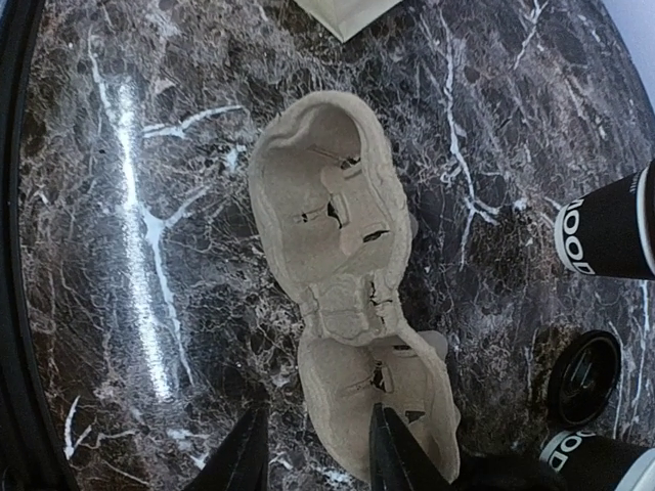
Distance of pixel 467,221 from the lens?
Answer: 23.5 cm
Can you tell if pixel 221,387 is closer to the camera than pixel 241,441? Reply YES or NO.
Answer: NO
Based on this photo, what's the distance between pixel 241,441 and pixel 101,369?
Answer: 17.5 cm
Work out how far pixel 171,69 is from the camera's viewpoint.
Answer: 21.7 cm
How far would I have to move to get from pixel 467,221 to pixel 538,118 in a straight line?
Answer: 13.4 cm
